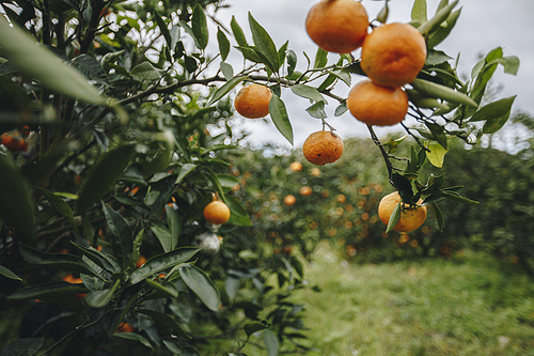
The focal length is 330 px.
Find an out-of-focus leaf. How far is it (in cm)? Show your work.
Pixel: (162, 263)
Edges: (129, 280), (199, 248)
Span in the image = √((199 − 129)² + (280 − 248)²) = 77 px
Physical span ≈ 9.7 cm
Depth = focal length × physical span / span in the image = 330 × 9.7 / 77 = 41.6 cm
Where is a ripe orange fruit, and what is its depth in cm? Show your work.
Pixel: (393, 55)
Edges: (366, 74), (421, 34)
Span in the image = √((421 − 366)² + (74 − 34)²) = 68 px
Physical span ≈ 6.2 cm
Depth = focal length × physical span / span in the image = 330 × 6.2 / 68 = 30.1 cm
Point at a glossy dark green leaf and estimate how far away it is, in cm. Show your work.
Pixel: (48, 291)
Edges: (8, 297), (85, 288)
Span in the image = √((85 − 8)² + (297 − 288)²) = 78 px
Physical span ≈ 8.8 cm
Depth = focal length × physical span / span in the image = 330 × 8.8 / 78 = 37.2 cm
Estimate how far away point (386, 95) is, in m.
0.319
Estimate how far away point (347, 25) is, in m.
0.312
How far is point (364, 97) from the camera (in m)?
0.329
